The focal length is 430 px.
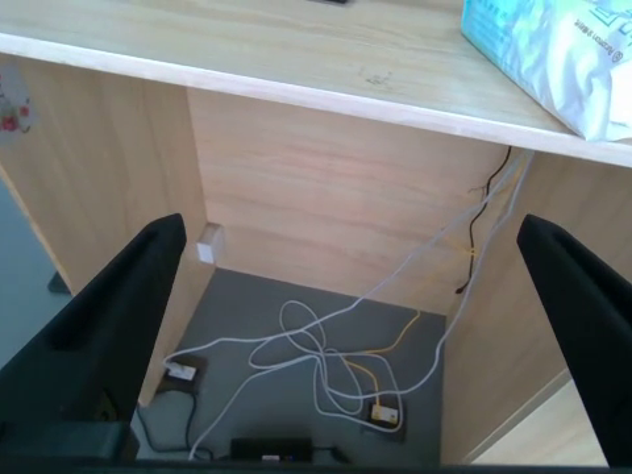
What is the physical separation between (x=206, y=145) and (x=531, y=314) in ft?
2.378

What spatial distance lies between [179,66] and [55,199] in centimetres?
37.8

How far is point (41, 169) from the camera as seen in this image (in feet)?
1.887

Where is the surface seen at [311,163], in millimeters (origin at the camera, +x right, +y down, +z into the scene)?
(-8, -158, 946)

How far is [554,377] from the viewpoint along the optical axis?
585 mm

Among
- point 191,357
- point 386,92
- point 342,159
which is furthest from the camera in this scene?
point 191,357

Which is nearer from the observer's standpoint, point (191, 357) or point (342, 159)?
point (342, 159)

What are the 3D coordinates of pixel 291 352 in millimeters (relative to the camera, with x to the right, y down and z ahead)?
(-61, 304, 1146)

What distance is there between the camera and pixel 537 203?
0.752 metres

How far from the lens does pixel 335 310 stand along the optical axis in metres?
1.220

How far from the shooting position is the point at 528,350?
67.8cm

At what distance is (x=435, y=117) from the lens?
12.76 inches

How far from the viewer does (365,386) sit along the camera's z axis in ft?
3.588

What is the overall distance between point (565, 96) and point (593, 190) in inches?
13.12

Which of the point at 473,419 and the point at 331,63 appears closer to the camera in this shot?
the point at 331,63

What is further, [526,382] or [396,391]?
[396,391]

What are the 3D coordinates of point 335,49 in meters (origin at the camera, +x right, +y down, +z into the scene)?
(0.018, -0.164, 0.383)

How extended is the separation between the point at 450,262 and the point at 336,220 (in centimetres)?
29.9

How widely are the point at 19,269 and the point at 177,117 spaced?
81.0 centimetres

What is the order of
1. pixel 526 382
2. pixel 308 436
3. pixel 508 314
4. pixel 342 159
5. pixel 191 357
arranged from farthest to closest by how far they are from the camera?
pixel 191 357 → pixel 308 436 → pixel 342 159 → pixel 508 314 → pixel 526 382

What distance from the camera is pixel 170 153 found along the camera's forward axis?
0.871 m

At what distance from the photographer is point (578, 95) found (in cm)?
30.4

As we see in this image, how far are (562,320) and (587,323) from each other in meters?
0.012
